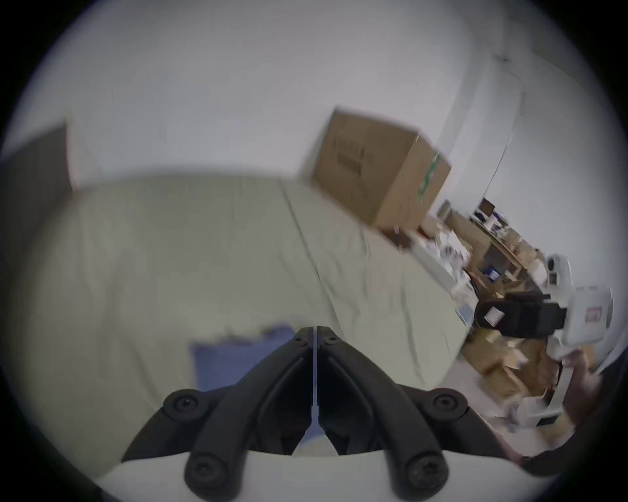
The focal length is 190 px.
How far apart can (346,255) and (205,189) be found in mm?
754

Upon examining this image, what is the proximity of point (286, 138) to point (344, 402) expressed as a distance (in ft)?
3.81

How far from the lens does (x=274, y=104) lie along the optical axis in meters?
0.78

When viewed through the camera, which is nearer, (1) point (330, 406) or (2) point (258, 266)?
(1) point (330, 406)

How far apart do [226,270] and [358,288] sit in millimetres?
369

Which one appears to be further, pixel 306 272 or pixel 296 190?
pixel 296 190

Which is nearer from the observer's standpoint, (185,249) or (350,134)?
(185,249)

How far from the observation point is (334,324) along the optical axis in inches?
15.71

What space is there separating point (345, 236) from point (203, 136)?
0.86m

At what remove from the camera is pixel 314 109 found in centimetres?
90.2

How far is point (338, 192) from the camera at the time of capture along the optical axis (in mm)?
1011

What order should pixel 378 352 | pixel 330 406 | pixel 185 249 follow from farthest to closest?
pixel 185 249
pixel 378 352
pixel 330 406

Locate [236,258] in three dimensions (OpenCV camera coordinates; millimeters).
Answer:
(-215, 18, 484)

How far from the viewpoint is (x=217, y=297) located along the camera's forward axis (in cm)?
36.6

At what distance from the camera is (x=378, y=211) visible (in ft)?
2.65

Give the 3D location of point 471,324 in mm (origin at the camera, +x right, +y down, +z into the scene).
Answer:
(618, 287, 523)

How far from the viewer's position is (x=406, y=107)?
1143 millimetres

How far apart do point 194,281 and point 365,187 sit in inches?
31.84

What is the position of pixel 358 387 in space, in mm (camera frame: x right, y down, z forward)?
(16, 50, 56)

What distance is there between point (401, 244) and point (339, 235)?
14.78 inches

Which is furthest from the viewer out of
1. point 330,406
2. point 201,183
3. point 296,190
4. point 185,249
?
point 296,190

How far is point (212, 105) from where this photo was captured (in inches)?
24.54

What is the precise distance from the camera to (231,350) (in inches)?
11.10
